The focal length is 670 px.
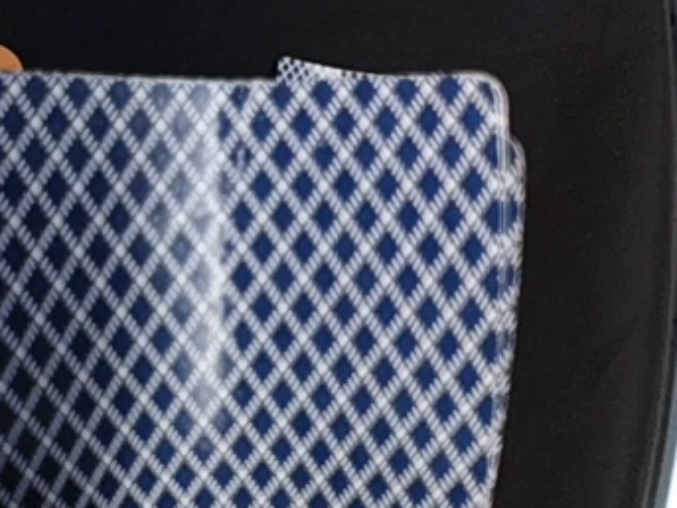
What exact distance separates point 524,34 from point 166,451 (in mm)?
246

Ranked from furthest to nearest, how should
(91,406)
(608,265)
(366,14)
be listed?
1. (366,14)
2. (608,265)
3. (91,406)

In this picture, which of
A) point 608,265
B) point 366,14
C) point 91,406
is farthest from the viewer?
point 366,14

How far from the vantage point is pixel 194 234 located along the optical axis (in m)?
0.059

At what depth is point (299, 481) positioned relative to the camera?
0.061 meters

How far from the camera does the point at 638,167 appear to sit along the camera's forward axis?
0.792ft

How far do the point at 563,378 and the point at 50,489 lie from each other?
20.6 centimetres

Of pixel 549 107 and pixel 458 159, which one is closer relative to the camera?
pixel 458 159

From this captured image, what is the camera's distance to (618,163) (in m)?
0.243

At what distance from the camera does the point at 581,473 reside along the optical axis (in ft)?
0.720

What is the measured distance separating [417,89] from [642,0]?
24.6 cm

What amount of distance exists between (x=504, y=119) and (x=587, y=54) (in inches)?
8.68

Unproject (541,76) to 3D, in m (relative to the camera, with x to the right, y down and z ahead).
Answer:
(0.083, -0.069, 0.256)

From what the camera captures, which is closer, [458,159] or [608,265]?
[458,159]

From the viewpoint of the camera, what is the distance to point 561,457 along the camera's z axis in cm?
22.3

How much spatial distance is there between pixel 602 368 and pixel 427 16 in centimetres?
15.3

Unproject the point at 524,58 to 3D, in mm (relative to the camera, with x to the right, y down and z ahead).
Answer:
(77, -77, 259)

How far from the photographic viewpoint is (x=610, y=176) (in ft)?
0.798

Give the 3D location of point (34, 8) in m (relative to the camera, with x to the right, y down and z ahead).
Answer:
(-0.136, -0.112, 0.268)

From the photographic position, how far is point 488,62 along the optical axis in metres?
0.260

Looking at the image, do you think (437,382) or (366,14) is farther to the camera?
(366,14)

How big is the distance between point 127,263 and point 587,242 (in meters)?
0.214

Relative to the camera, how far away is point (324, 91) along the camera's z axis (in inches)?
2.38
